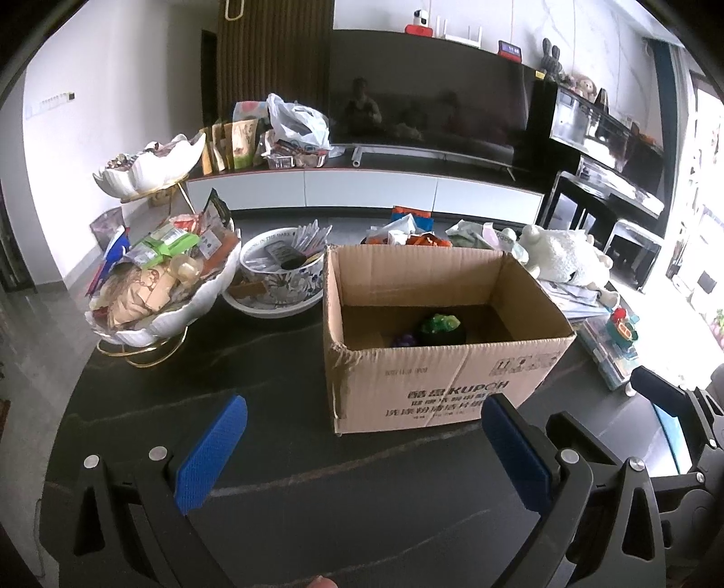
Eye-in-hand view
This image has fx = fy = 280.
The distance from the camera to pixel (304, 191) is 1246 mm.
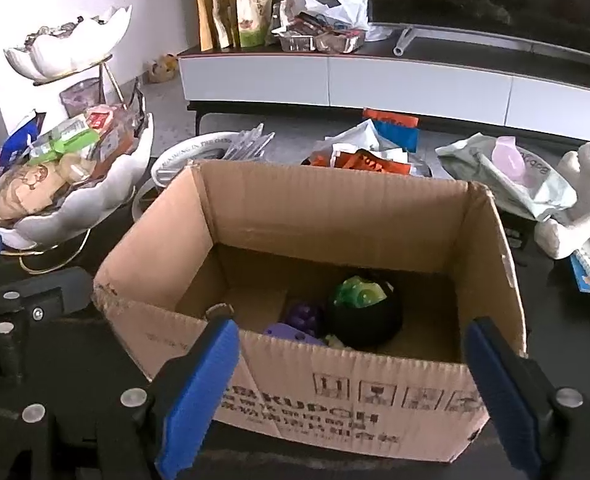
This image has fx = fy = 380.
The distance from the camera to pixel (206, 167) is 291 mm.
